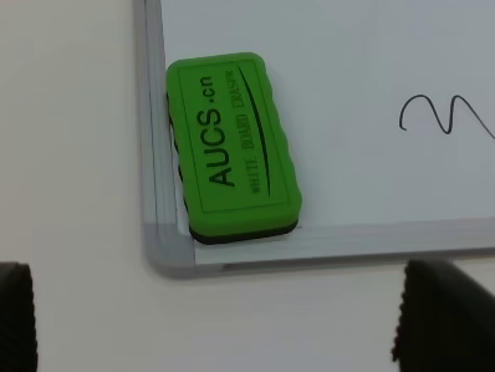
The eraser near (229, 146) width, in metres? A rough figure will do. 0.06
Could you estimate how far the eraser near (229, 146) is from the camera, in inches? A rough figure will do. 16
